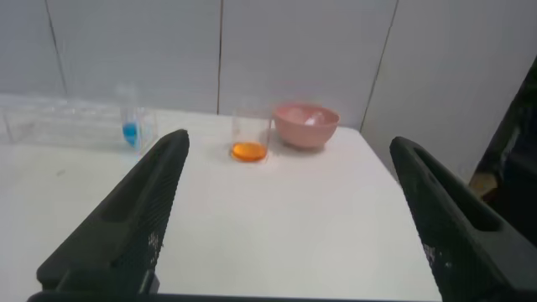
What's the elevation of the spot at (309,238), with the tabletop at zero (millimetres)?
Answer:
0
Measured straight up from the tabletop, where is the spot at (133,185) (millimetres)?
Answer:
209
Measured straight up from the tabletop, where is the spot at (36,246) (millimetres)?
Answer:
0
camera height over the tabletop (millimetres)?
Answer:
262
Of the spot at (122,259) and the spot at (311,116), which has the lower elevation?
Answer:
spot at (311,116)
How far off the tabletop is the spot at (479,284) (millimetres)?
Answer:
207
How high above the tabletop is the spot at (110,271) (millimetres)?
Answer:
205
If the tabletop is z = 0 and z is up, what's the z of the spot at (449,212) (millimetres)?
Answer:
215
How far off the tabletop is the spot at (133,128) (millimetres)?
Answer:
47
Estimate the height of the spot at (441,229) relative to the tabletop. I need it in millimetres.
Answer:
209
